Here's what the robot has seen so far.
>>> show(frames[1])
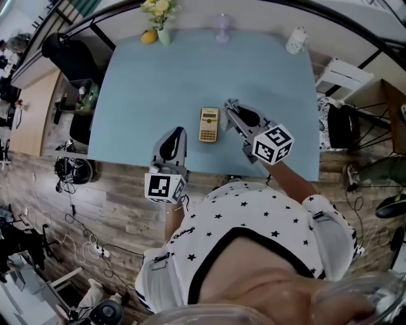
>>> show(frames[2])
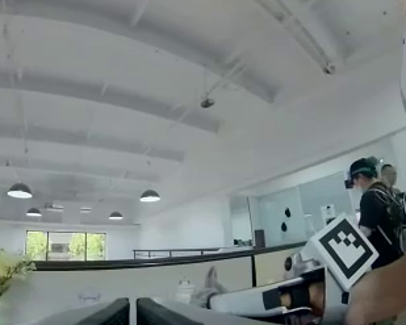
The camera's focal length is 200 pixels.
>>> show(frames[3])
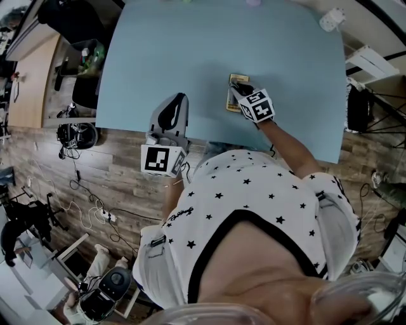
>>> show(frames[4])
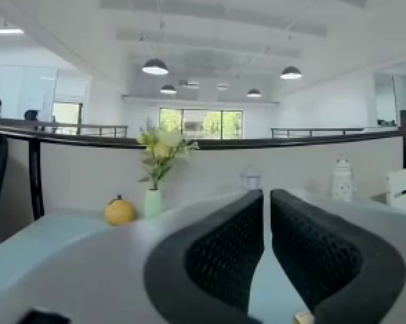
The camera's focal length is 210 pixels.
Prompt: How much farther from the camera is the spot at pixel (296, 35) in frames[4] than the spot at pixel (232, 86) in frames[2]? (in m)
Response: 0.63m

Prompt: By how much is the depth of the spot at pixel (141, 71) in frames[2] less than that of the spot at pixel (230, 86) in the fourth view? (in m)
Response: 2.96m

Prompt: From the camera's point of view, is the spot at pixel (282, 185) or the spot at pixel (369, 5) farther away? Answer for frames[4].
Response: The spot at pixel (369, 5)

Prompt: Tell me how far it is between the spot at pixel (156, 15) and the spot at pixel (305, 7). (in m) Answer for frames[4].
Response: About 3.30m

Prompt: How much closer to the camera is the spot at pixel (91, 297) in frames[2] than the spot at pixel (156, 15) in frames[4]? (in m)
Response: 3.45m

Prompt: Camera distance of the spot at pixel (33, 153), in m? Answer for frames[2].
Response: About 3.76m

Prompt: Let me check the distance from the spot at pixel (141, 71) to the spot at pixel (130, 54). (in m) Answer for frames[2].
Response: About 0.38m

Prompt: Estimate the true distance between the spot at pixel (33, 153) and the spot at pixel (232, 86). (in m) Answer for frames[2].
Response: About 4.68m

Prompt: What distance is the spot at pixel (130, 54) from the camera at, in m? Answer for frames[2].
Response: About 2.74m

